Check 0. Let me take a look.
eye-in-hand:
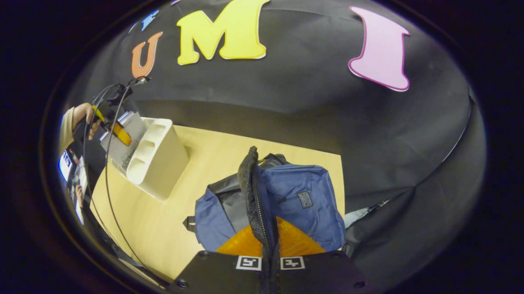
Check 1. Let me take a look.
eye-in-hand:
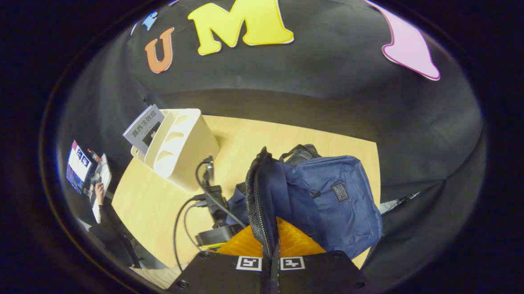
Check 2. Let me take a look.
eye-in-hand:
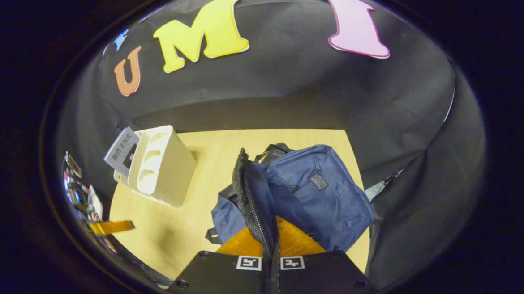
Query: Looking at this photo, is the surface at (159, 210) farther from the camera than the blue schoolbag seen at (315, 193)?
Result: Yes.
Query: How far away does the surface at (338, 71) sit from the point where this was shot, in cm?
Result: Around 31.8 centimeters.
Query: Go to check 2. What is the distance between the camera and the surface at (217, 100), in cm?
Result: Around 49.1 centimeters.
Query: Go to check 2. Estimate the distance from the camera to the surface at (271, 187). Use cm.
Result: Around 35.3 centimeters.
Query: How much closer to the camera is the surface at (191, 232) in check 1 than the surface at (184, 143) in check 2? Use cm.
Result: 27.7 centimeters.
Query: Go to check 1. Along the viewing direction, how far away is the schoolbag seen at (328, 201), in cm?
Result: Around 30.5 centimeters.
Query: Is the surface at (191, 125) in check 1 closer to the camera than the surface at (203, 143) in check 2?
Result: Yes.
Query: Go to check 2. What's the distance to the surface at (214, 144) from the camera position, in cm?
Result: Around 59.2 centimeters.
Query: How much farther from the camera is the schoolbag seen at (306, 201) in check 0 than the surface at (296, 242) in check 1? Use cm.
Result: 26.0 centimeters.
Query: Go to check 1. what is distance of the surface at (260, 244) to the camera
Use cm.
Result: Around 8.0 centimeters.
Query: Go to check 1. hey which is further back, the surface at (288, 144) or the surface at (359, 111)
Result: The surface at (288, 144).
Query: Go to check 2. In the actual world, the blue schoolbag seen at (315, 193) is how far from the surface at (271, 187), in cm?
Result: Around 11.1 centimeters.
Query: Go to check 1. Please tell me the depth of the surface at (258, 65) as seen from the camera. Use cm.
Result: Around 38.6 centimeters.
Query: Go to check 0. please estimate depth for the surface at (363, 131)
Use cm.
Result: Around 38.0 centimeters.
